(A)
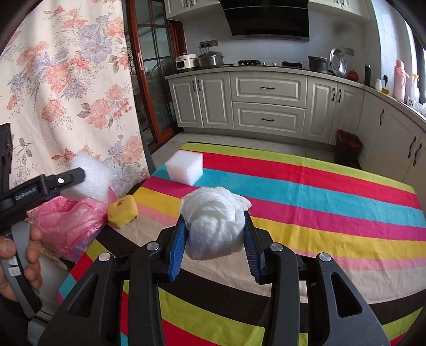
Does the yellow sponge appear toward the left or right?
left
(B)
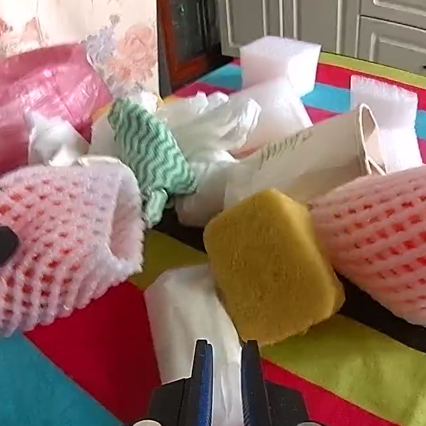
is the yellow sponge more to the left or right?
right
